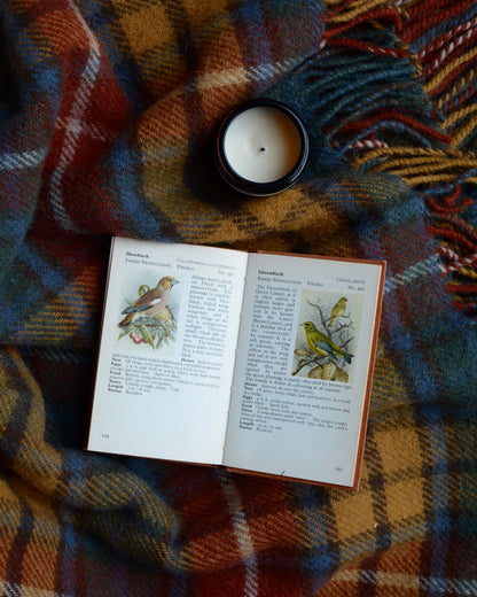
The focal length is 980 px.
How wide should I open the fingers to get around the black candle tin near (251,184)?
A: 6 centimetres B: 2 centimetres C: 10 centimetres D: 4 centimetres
A: 6 centimetres
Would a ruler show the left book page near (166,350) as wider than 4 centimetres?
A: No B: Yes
B: Yes
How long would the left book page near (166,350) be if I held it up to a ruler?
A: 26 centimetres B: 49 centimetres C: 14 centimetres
C: 14 centimetres
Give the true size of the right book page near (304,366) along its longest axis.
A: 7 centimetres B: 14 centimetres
B: 14 centimetres
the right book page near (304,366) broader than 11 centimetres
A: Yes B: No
B: No
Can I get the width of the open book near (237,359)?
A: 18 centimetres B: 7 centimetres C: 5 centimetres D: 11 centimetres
A: 18 centimetres
